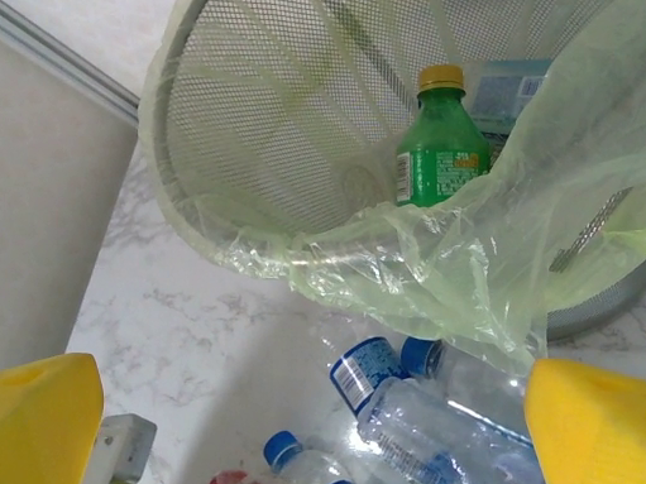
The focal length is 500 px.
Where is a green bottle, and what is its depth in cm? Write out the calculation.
Position in the image: (444, 152)
Opposite edges: (405, 135), (483, 135)
Size in pixels = 483 - 405 = 78 px
Physical size: about 4.9 cm
Distance from the camera = focal length * physical size / size in pixels = 500 * 4.9 / 78 = 31.4 cm
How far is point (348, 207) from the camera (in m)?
0.398
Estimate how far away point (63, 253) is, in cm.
80.2
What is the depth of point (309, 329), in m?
0.494
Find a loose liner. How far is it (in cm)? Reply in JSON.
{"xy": [563, 214], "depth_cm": 13.1}
